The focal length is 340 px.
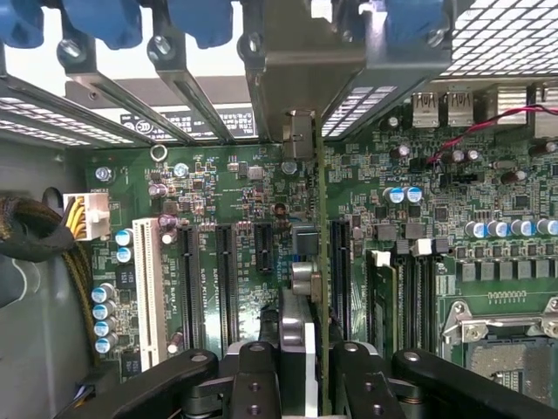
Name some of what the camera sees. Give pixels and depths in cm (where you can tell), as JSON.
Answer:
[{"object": "green motherboard", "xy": [227, 201], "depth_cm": 18.6}, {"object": "gpu", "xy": [320, 263]}]

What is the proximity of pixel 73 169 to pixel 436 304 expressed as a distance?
0.690 feet

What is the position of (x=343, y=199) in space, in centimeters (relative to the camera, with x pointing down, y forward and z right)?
(-0.8, 18.7, 3.6)

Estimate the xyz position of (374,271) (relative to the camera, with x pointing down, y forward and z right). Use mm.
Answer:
(30, 182, 51)

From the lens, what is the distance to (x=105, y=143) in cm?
16.8

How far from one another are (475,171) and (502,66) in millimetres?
63

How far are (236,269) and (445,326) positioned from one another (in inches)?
4.76

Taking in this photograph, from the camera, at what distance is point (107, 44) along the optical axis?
7.0cm

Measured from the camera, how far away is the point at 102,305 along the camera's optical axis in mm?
178

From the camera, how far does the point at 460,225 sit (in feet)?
0.62

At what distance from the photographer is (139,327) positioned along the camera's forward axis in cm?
17.5

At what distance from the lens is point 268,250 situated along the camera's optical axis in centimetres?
18.3

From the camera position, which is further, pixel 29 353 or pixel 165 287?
pixel 165 287

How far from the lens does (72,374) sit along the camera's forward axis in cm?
17.5

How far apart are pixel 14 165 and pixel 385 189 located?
175 millimetres

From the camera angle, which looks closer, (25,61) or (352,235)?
(25,61)

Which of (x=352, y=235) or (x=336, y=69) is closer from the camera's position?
(x=336, y=69)

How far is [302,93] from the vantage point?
0.328 ft
